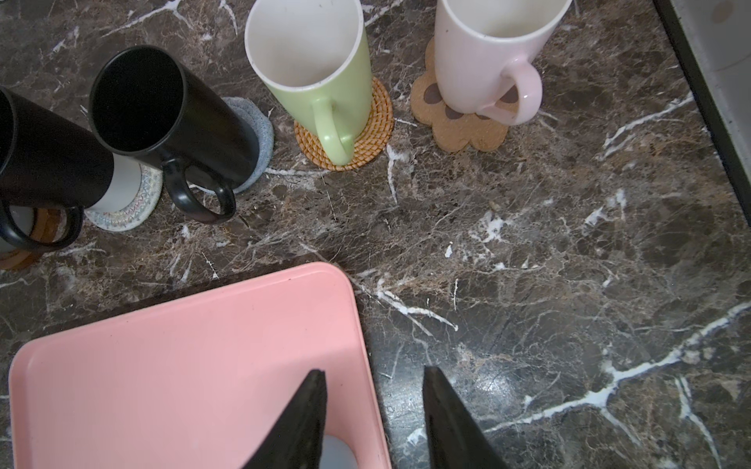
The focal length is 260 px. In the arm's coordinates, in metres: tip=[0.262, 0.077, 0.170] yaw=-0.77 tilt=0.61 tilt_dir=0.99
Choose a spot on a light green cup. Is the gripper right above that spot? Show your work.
Light green cup: pixel (320, 61)
Spot straight below the gripper: (397, 314)
Gap right in the picture ≈ -0.066 m
Gap up in the picture ≈ 0.213 m
Picture right, in the arm's axes = (cos(yaw), sin(yaw)) = (cos(-0.77), sin(-0.77)) = (0.718, -0.696)
Picture up, in the arm's axes = (-sin(yaw), cos(yaw)) = (0.696, 0.718)
Move = gap right · picture right + gap up · picture up = -0.066 · (0.718, -0.696) + 0.213 · (0.696, 0.718) = (0.101, 0.199) m
Target = tip + move = (0.262, 0.077) + (0.101, 0.199) = (0.363, 0.276) m
Length of the move = √(0.101² + 0.199²) = 0.223 m
Lined up (within 0.02 m)? 0.223 ≥ 0.02, so no
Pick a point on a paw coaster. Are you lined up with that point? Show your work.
Paw coaster: pixel (459, 126)
Spot straight below the gripper: (397, 314)
Gap right in the picture ≈ 0.062 m
Gap up in the picture ≈ 0.172 m
Picture right, in the arm's axes = (cos(yaw), sin(yaw)) = (cos(-0.77), sin(-0.77)) = (0.718, -0.696)
Picture up, in the arm's axes = (-sin(yaw), cos(yaw)) = (0.696, 0.718)
Move = gap right · picture right + gap up · picture up = 0.062 · (0.718, -0.696) + 0.172 · (0.696, 0.718) = (0.164, 0.080) m
Target = tip + move = (0.262, 0.077) + (0.164, 0.080) = (0.426, 0.157) m
Length of the move = √(0.164² + 0.080²) = 0.182 m
Lined up (within 0.02 m)? 0.182 ≥ 0.02, so no
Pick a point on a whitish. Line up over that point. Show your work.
Whitish: pixel (130, 202)
Spot straight below the gripper: (397, 314)
Gap right in the picture ≈ -0.295 m
Gap up in the picture ≈ 0.105 m
Picture right, in the arm's axes = (cos(yaw), sin(yaw)) = (cos(-0.77), sin(-0.77)) = (0.718, -0.696)
Picture up, in the arm's axes = (-sin(yaw), cos(yaw)) = (0.696, 0.718)
Move = gap right · picture right + gap up · picture up = -0.295 · (0.718, -0.696) + 0.105 · (0.696, 0.718) = (-0.139, 0.281) m
Target = tip + move = (0.262, 0.077) + (-0.139, 0.281) = (0.123, 0.358) m
Length of the move = √((-0.139)² + 0.281²) = 0.313 m
Lined up before moving (within 0.02 m)? 0.313 ≥ 0.02, so no
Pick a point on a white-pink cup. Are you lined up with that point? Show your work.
White-pink cup: pixel (487, 52)
Spot straight below the gripper: (397, 314)
Gap right in the picture ≈ 0.063 m
Gap up in the picture ≈ 0.167 m
Picture right, in the arm's axes = (cos(yaw), sin(yaw)) = (cos(-0.77), sin(-0.77)) = (0.718, -0.696)
Picture up, in the arm's axes = (-sin(yaw), cos(yaw)) = (0.696, 0.718)
Move = gap right · picture right + gap up · picture up = 0.063 · (0.718, -0.696) + 0.167 · (0.696, 0.718) = (0.161, 0.076) m
Target = tip + move = (0.262, 0.077) + (0.161, 0.076) = (0.423, 0.153) m
Length of the move = √(0.161² + 0.076²) = 0.178 m
Lined up (within 0.02 m)? 0.178 ≥ 0.02, so no
